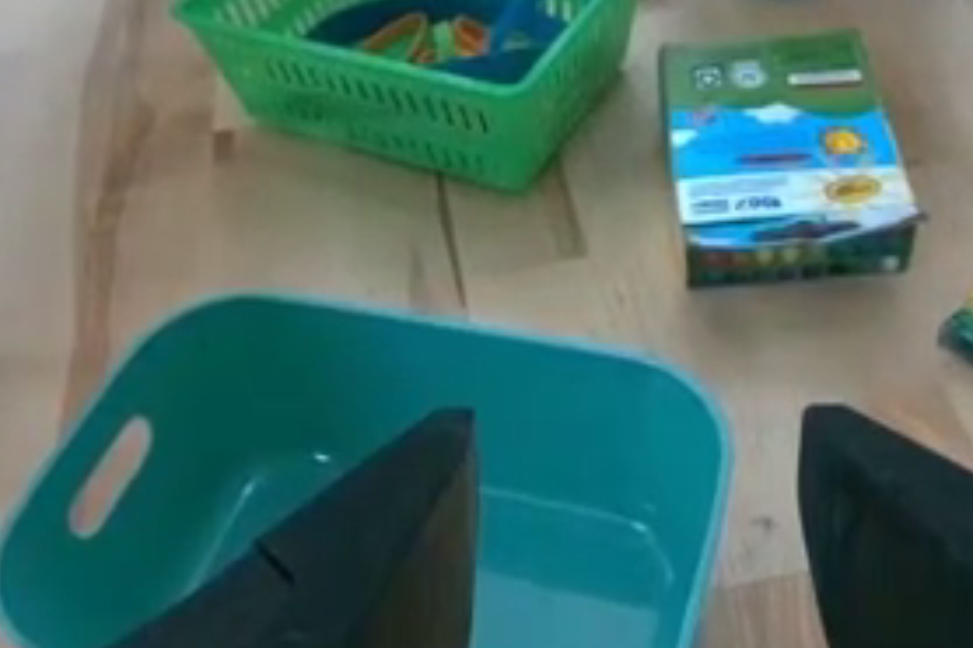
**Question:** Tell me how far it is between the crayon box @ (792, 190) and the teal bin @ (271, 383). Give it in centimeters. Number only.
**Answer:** 16.7

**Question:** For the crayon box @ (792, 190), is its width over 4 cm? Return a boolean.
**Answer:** true

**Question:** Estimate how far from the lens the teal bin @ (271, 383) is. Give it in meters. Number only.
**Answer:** 0.308

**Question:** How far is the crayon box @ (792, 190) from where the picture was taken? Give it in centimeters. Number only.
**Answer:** 35.2

